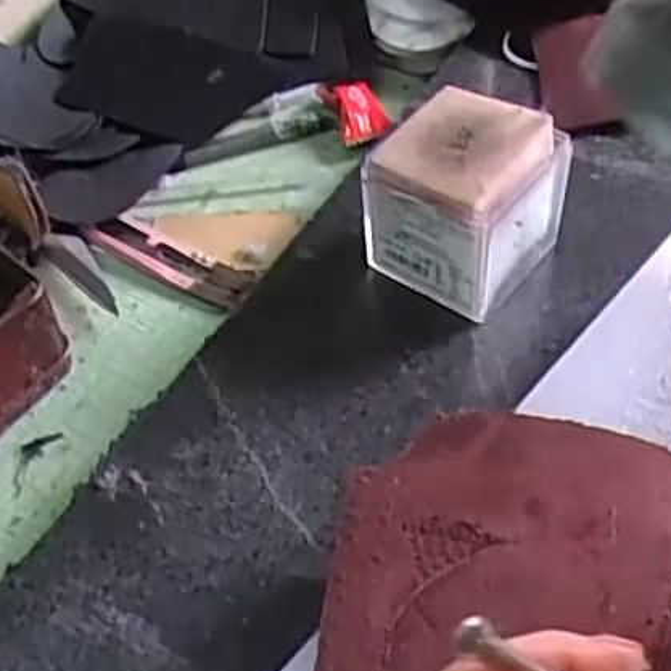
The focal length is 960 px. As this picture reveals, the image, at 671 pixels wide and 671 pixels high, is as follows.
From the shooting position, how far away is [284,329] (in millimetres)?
359

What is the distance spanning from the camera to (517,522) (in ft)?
0.858

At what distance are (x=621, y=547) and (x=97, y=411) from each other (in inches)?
8.16

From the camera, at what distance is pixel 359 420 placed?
13.02 inches

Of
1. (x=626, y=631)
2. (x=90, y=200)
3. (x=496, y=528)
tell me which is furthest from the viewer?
(x=90, y=200)

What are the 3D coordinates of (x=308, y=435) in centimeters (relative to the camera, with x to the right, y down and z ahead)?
(-0.9, 3.4, 32.8)

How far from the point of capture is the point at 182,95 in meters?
0.476

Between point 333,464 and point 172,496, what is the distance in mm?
53

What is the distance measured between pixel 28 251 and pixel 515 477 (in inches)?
9.52

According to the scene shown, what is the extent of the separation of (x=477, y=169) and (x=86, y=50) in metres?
0.257

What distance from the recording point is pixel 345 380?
13.44 inches

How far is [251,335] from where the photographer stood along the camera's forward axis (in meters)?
0.357

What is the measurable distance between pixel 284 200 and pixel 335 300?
0.087 meters

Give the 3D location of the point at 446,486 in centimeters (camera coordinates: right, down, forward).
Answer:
(3.2, 4.3, 27.3)

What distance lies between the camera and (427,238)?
0.341 metres

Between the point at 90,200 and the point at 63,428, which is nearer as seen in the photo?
the point at 63,428

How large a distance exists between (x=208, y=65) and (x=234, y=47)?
0.063 feet

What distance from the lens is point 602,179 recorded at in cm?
40.0

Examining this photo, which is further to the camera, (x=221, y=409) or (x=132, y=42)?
(x=132, y=42)

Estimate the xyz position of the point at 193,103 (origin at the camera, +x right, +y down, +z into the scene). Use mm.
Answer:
(-69, -114, 477)

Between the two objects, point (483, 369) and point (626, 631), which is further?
point (483, 369)

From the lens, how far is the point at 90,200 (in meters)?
0.436

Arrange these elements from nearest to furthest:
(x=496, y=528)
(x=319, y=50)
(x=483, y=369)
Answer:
(x=496, y=528), (x=483, y=369), (x=319, y=50)
